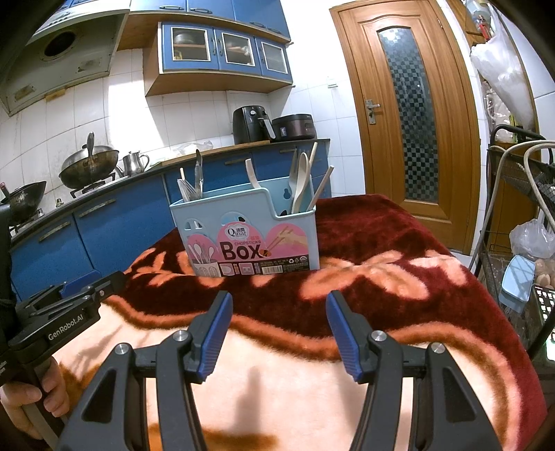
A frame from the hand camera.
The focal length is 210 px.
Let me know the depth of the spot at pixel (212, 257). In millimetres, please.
277 millimetres, roughly.
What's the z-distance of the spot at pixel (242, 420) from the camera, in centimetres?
Around 10.3 centimetres.
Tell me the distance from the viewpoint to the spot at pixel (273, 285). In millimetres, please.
I'd say 243 millimetres.
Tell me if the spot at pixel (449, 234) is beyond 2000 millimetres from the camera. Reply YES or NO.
NO
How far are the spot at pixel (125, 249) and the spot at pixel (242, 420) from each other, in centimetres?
Around 75.7 centimetres, point to point.
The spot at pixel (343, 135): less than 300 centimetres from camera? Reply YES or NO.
YES
